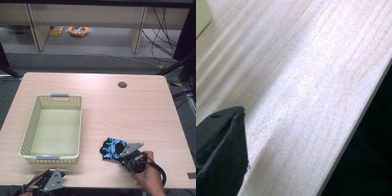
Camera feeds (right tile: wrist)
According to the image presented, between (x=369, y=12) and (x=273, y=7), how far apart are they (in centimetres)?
4.9

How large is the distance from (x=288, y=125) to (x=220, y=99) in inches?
1.30

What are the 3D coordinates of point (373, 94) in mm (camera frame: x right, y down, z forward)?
(35, -2, 121)

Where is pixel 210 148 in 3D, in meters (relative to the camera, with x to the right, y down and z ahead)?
(-0.020, 0.013, 0.073)

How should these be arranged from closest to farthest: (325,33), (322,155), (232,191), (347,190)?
(232,191), (322,155), (325,33), (347,190)

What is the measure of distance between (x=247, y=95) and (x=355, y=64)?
0.165 feet

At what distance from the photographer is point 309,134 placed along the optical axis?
0.116 meters

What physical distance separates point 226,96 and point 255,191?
0.141 feet

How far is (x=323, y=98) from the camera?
12.2 cm

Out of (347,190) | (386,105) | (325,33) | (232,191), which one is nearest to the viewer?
(232,191)

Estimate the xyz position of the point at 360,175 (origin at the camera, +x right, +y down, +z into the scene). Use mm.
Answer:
(55, 64, 227)

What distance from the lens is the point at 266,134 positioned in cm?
11.8

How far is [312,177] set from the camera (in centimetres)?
10.9

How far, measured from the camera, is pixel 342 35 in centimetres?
13.4

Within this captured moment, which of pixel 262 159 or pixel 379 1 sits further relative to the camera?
pixel 379 1

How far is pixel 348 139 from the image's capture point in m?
0.115

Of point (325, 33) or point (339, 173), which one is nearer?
point (325, 33)

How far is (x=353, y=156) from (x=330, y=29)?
0.143m

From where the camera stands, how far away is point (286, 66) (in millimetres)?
131

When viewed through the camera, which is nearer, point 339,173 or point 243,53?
point 243,53

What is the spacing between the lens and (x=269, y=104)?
0.406 ft

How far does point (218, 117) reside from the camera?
0.088 metres
